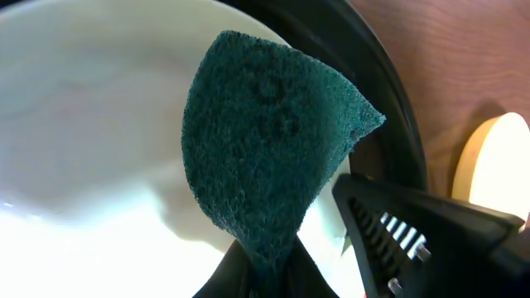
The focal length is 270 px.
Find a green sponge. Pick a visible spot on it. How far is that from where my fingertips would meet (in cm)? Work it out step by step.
Where the fingertips would meet: pixel (264, 244), depth ~ 9.5 cm
Green sponge: pixel (278, 115), depth ~ 7.6 cm
Forward = object depth - fingertip depth = 7.6 - 9.5 = -1.9 cm
Right of the fingertips ~ 0.4 cm
Down from the fingertips ~ -4.3 cm
Total distance = sqrt(forward**2 + right**2 + down**2) = sqrt((-1.9)**2 + 0.4**2 + (-4.3)**2) = 4.7 cm
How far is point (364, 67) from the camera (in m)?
0.177
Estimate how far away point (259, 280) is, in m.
0.073
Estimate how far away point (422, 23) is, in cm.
22.6
